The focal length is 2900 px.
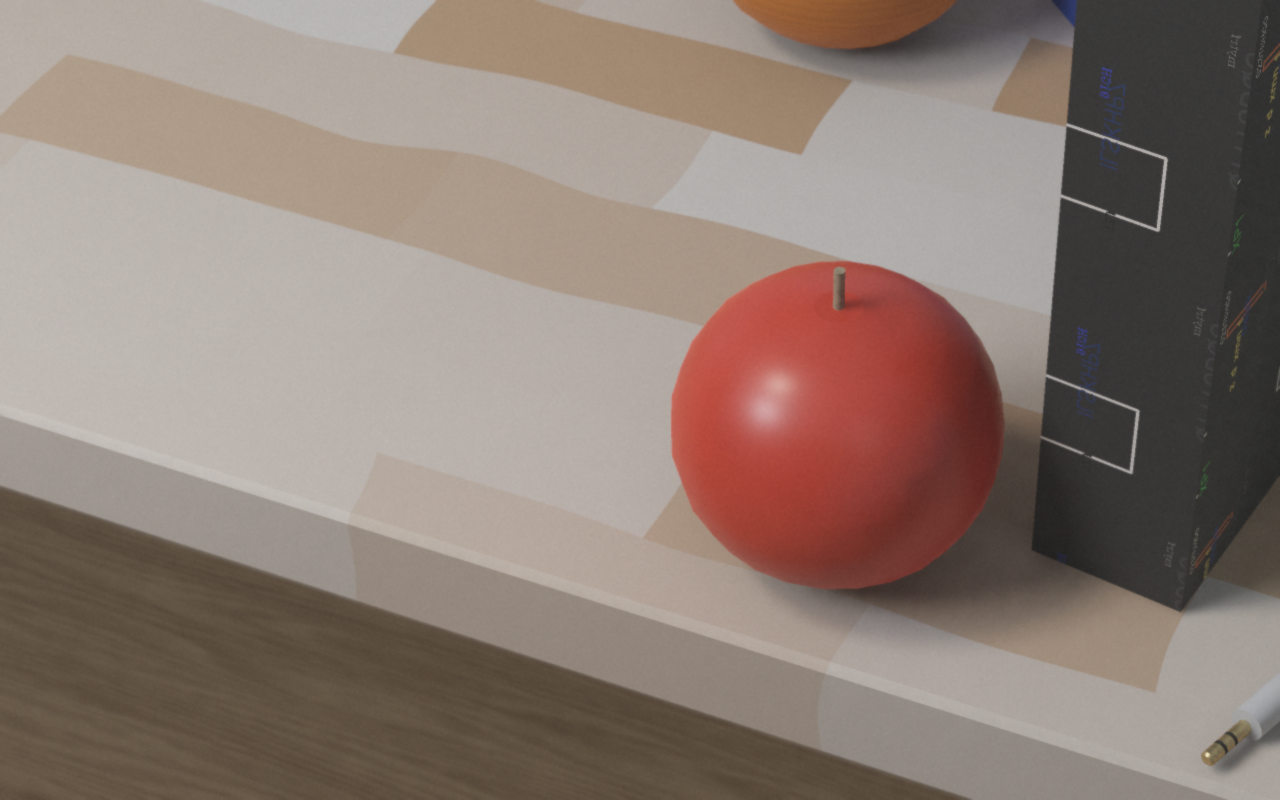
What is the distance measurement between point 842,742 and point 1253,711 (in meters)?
0.09

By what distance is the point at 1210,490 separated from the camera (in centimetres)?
63.7

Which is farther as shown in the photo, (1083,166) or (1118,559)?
(1118,559)

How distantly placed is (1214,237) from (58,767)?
1.24 meters

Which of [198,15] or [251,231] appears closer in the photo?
[251,231]

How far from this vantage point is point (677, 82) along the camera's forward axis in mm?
814

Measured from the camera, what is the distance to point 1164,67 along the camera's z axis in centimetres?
56.7

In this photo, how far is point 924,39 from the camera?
826 mm

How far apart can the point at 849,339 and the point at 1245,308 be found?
0.08m

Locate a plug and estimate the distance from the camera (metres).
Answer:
(1248,721), 0.622 metres

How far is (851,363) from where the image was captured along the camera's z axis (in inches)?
24.40

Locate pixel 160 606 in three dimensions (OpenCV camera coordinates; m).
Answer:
(-0.298, 0.128, 1.802)

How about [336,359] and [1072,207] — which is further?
[336,359]

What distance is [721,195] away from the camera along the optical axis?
0.78 meters

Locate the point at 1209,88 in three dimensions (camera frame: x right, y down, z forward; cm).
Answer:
(11.1, -6.0, 56.3)

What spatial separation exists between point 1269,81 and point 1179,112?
0.060 ft

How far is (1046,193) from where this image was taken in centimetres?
77.1

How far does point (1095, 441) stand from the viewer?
63.7 centimetres
